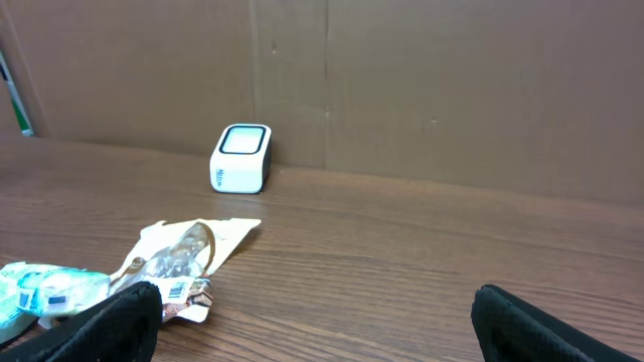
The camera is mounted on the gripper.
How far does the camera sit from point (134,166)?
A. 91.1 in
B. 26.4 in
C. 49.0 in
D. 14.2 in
B. 26.4 in

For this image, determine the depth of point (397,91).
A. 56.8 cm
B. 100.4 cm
A. 56.8 cm

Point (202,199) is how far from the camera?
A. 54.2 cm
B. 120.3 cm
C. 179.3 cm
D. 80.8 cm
A. 54.2 cm

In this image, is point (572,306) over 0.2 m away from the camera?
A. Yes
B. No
A. Yes

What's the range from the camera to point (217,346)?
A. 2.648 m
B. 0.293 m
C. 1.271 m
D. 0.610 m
B. 0.293 m

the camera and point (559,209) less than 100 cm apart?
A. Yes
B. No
A. Yes

